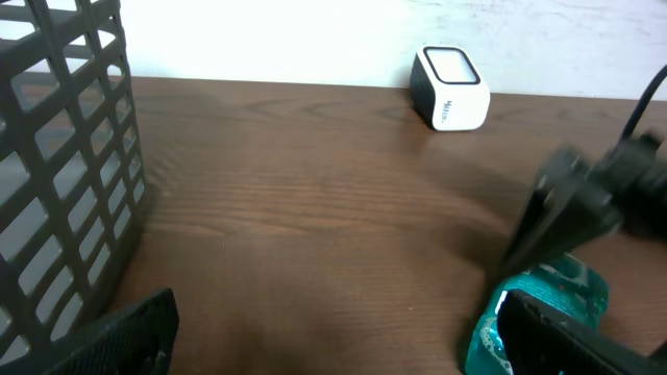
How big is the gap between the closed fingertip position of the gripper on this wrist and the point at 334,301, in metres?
0.172

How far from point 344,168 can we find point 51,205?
0.931ft

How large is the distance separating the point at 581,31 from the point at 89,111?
72.8 centimetres

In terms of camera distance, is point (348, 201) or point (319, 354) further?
point (348, 201)

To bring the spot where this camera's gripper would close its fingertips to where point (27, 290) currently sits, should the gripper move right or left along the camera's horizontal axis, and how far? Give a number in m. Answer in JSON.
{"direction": "left", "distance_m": 0.136}

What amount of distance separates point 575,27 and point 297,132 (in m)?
0.525

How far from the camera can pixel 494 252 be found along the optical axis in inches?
12.44

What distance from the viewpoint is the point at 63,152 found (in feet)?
0.507

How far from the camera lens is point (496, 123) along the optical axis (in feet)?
1.750

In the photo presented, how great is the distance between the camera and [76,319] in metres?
0.184

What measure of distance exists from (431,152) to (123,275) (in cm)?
36.3

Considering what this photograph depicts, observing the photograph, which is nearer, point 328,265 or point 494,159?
point 328,265

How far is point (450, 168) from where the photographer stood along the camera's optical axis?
420mm

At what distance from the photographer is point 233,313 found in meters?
0.243

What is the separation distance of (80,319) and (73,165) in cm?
8.8

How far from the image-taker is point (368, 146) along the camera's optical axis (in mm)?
440

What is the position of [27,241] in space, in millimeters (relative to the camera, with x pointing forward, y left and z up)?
(137, 126, -22)

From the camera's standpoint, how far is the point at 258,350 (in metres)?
0.224

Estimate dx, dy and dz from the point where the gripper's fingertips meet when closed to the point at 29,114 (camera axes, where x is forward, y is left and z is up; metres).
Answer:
(0.037, 0.120, 0.063)

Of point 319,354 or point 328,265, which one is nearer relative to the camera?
point 319,354

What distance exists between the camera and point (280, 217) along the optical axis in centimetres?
32.4

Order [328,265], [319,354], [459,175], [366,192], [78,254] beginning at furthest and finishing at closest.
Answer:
1. [459,175]
2. [366,192]
3. [328,265]
4. [319,354]
5. [78,254]

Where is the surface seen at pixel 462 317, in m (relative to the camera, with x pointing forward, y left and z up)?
(0.260, -0.097, -0.099)

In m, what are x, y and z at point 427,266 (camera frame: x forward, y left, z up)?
(0.296, -0.080, -0.068)

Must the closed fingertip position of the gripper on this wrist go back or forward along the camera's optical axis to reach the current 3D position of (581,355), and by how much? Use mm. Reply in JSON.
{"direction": "back", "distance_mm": 31}

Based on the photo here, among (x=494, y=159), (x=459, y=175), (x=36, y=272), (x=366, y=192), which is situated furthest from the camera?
(x=494, y=159)

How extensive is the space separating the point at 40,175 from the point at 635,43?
2.812 feet
